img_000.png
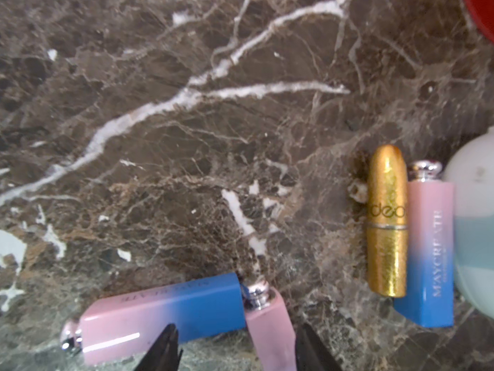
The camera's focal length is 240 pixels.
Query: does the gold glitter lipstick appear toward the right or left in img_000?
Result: right
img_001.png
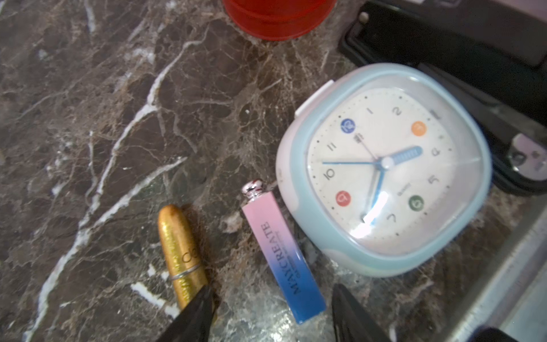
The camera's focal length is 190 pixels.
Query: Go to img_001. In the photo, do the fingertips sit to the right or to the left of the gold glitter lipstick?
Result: right
